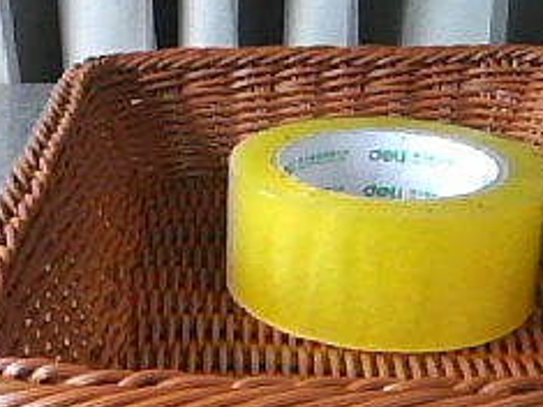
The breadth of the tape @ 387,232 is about 0.108 meters.
